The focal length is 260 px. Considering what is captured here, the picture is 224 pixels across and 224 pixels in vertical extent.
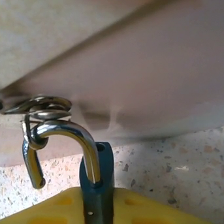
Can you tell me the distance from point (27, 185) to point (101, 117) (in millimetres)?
94

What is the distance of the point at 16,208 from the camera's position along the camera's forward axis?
0.15 metres

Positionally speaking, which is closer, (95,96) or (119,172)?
(95,96)

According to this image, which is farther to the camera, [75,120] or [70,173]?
[70,173]

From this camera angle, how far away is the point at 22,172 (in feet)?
0.52

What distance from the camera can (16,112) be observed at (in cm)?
6.6

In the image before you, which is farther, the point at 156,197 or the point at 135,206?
the point at 156,197

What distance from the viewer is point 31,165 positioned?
0.07 m

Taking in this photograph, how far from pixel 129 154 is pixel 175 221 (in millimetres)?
46

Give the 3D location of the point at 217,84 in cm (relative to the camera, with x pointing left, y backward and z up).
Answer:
(-2.6, -6.4, 0.7)

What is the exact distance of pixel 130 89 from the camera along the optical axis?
6.5cm

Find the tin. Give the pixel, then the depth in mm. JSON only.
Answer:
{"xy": [147, 46], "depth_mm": 48}

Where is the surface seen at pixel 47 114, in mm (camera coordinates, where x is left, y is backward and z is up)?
(17, -68, -1)

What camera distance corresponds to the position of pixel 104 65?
0.05 meters

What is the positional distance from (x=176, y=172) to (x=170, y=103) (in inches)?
1.43

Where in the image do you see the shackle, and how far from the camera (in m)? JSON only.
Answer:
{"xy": [62, 132], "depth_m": 0.070}

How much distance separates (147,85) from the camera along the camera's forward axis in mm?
63

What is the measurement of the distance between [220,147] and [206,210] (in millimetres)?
22

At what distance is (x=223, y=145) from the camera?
0.09 metres
